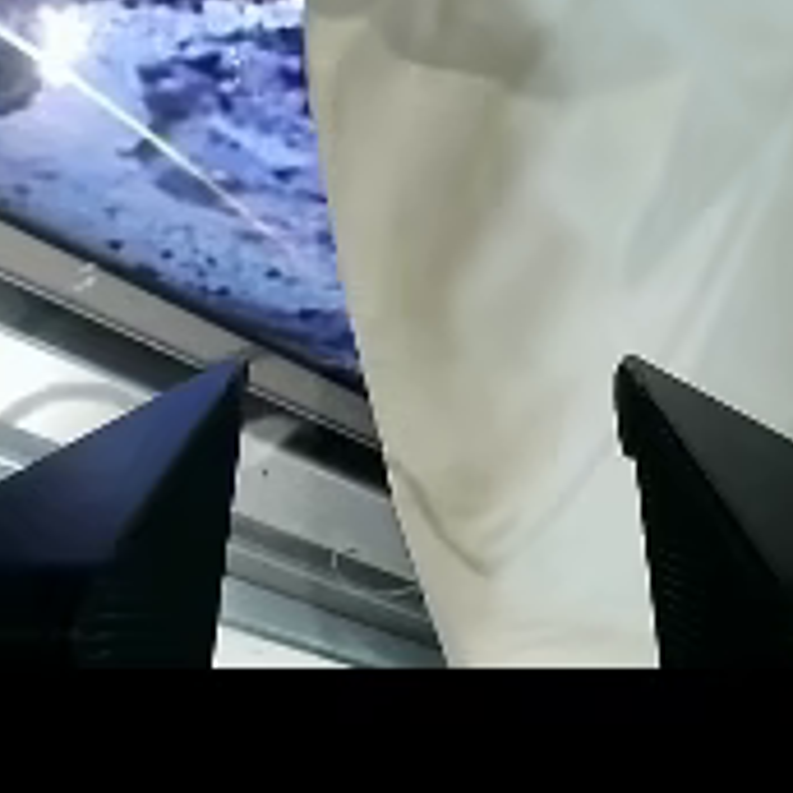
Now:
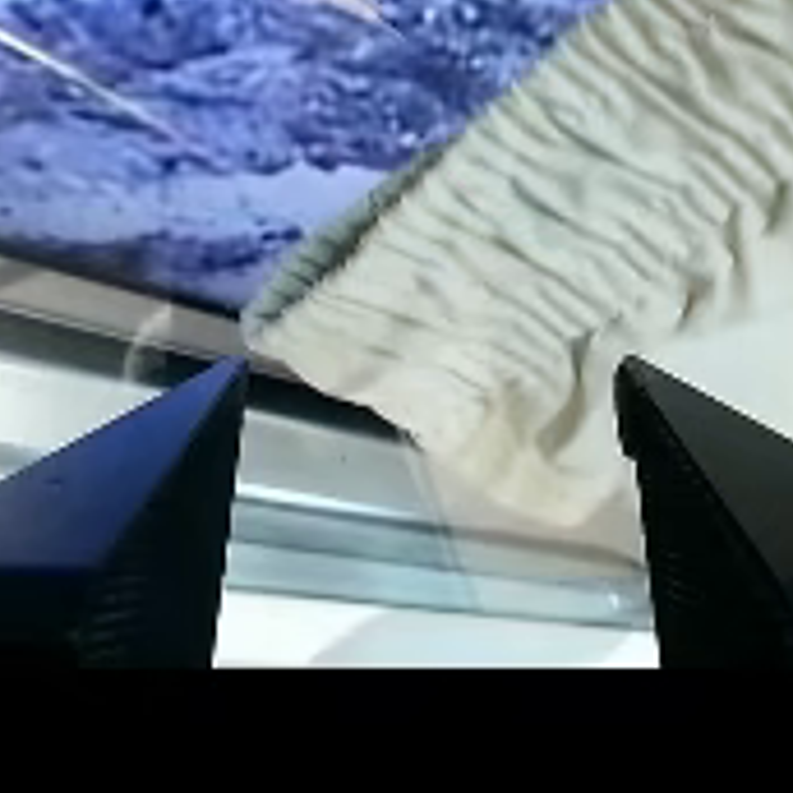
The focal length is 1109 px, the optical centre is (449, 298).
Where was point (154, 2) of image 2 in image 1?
moved
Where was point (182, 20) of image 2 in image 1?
moved
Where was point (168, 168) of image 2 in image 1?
moved
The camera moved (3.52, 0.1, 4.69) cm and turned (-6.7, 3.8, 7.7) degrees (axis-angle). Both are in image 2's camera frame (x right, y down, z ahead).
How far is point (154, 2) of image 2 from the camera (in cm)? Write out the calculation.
Match in image 1: it moved, so can't triangulate
Estimated depth: about 15.8 cm
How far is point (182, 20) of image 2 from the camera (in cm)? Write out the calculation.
Match in image 1: it moved, so can't triangulate
Estimated depth: about 16.1 cm
